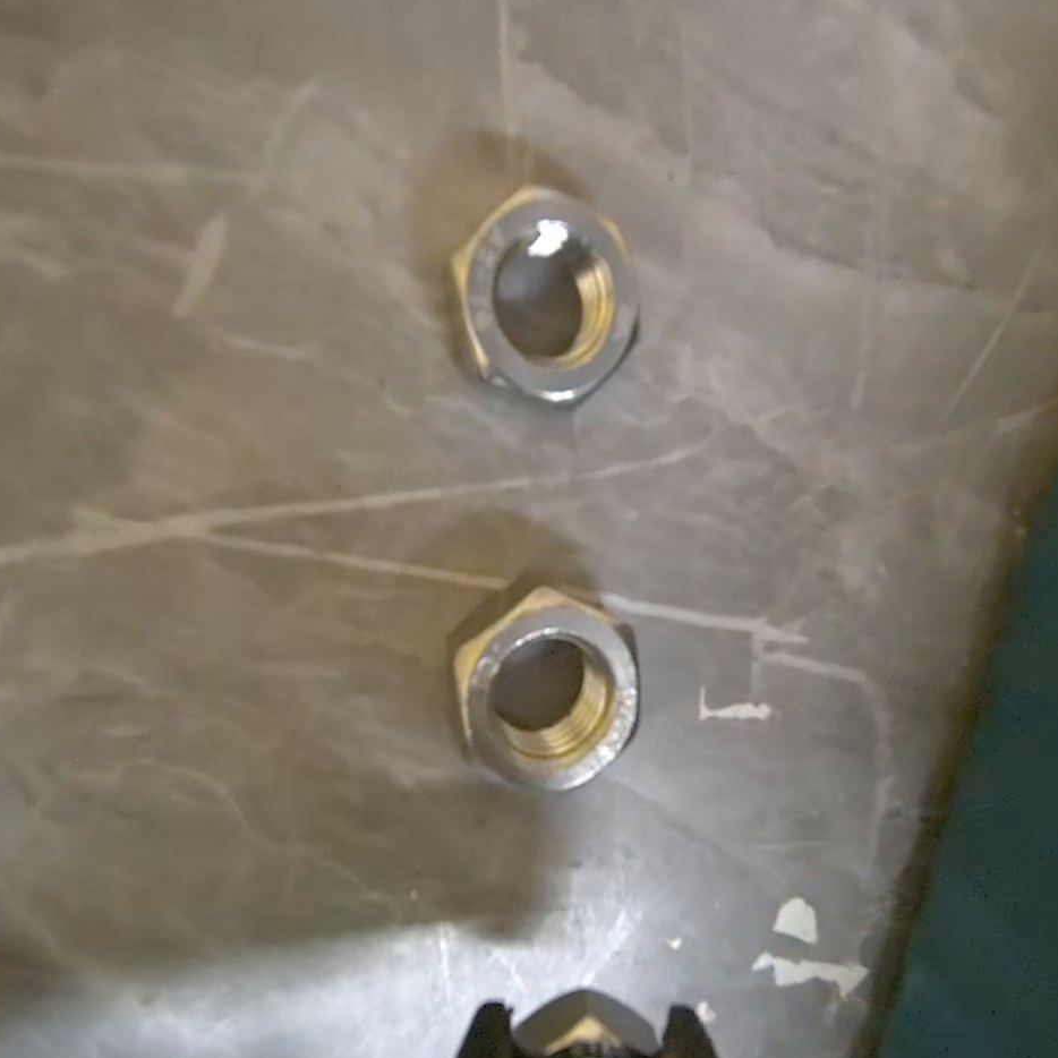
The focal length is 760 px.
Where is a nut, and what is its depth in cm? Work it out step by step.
Position in the image: (540, 225)
Edge pixels: (462, 316), (634, 275)
Size in the image = √((634 − 462)² + (316 − 275)²) = 177 px
Physical size ≈ 2.1 cm
Depth = focal length × physical size ÷ size in the image = 760 × 2.1 ÷ 177 = 9.0 cm
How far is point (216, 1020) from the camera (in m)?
0.10
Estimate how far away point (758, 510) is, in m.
0.11
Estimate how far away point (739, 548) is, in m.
0.11
